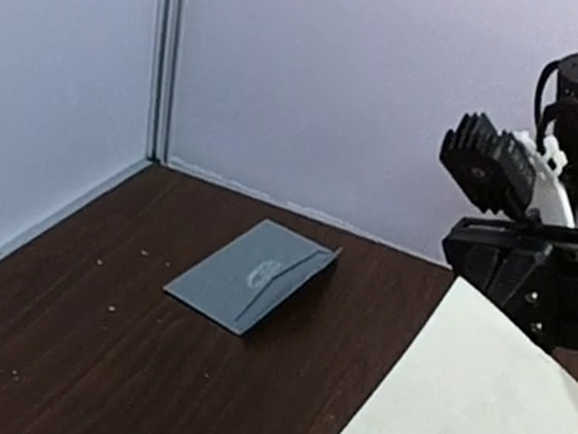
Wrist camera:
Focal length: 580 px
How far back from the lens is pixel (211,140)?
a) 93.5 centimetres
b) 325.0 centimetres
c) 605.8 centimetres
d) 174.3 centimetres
a) 93.5 centimetres
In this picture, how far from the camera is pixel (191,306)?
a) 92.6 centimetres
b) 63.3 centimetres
b) 63.3 centimetres
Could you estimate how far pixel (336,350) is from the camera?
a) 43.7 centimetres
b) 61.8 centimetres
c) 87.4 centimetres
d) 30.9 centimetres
b) 61.8 centimetres
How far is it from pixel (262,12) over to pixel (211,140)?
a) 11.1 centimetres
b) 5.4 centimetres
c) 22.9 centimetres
c) 22.9 centimetres
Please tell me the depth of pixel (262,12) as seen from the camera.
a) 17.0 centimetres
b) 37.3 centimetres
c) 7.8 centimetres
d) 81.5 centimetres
d) 81.5 centimetres
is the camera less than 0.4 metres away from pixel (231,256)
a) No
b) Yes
a) No
